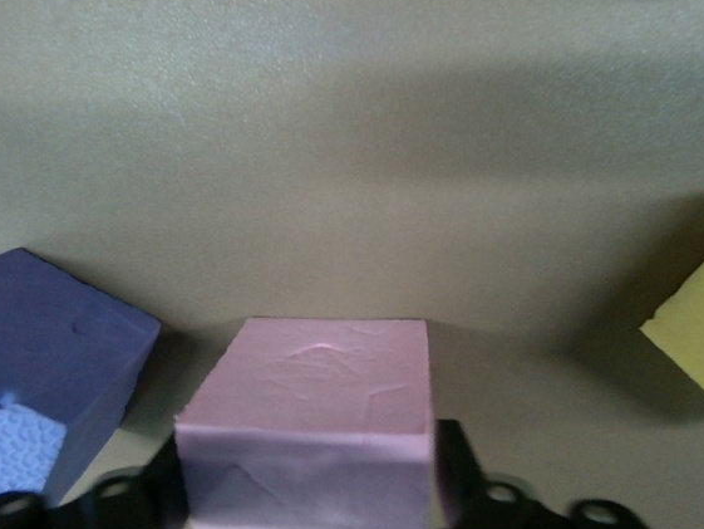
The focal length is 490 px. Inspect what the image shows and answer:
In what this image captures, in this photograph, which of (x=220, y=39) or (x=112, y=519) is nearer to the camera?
(x=112, y=519)

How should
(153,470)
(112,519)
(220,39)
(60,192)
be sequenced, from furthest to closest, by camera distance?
(60,192) > (220,39) > (153,470) > (112,519)

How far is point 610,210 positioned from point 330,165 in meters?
0.088

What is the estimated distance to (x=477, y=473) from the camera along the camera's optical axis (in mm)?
122

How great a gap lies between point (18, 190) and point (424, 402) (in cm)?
15.0

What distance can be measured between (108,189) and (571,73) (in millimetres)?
148

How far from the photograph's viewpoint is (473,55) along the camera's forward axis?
0.138 meters

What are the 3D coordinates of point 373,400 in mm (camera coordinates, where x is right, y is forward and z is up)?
(6, 128, -36)

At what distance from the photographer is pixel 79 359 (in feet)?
0.468

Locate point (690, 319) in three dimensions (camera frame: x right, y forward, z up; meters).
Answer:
(0.103, 0.146, -0.017)

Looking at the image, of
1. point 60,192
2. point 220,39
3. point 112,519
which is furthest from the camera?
point 60,192

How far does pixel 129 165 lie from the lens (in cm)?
15.7

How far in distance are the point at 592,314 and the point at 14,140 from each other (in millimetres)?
200

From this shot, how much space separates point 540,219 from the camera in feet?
0.503

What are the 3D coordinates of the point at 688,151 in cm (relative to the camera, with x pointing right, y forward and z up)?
(10.0, 14.3, 3.4)

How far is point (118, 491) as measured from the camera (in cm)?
10.8

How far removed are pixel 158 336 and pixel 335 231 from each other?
7.8 cm

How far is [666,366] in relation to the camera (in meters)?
0.169

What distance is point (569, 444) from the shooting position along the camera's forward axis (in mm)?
183

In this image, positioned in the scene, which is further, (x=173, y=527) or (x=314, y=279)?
(x=314, y=279)

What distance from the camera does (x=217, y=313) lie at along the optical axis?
174 millimetres

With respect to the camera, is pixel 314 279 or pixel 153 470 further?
pixel 314 279

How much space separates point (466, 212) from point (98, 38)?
123 mm
